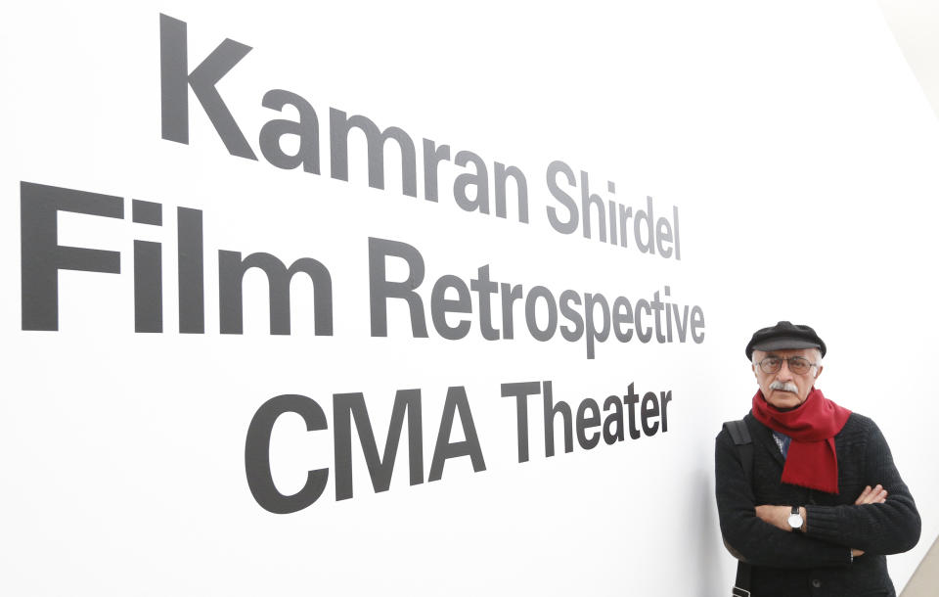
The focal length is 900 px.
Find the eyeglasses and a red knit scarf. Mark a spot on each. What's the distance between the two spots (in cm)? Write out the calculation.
Eyeglasses: at (791, 361), depth ≈ 219.2 cm
Red knit scarf: at (807, 438), depth ≈ 213.4 cm
Difference in the image plane ≈ 18.0 cm
Depth difference = 219.2 - 213.4 = 5.8 cm
Distance = sqrt(difference in the image plane^2 + depth difference^2) = sqrt(18.0^2 + 5.8^2) = 18.9 cm
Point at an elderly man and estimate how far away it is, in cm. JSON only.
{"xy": [807, 482], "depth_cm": 210.6}
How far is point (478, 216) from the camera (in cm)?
165.1
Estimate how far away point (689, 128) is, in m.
2.359
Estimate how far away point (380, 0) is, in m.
1.509
